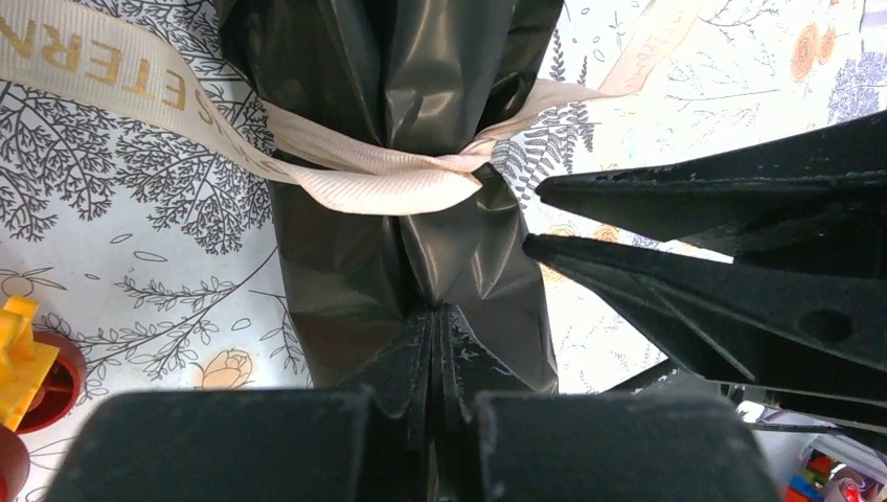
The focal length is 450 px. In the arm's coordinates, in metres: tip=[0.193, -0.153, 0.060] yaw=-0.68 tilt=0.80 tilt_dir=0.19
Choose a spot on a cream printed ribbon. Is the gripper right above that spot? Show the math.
Cream printed ribbon: at (78, 54)
Where the gripper would land: (372, 270)
Offset right in the picture: about -0.085 m
Offset up in the picture: about 0.078 m
Picture right, in the arm's axes = (cos(yaw), sin(yaw)) = (cos(-0.68), sin(-0.68)) = (0.778, -0.629)
Picture up, in the arm's axes = (-sin(yaw), cos(yaw)) = (0.629, 0.778)
Move = offset right * picture right + offset up * picture up = -0.085 * (0.778, -0.629) + 0.078 * (0.629, 0.778) = (-0.017, 0.114) m
Target = tip + move = (0.193, -0.153) + (-0.017, 0.114) = (0.176, -0.039) m
Length of the move = sqrt((-0.017)^2 + 0.114^2) = 0.115 m
Lined up (within 0.02 m)? 0.115 >= 0.02, so no
